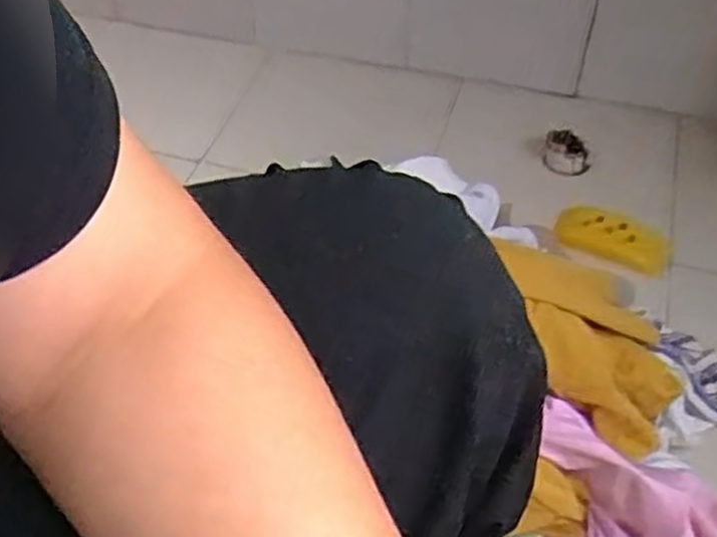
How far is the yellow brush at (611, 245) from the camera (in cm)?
95.0
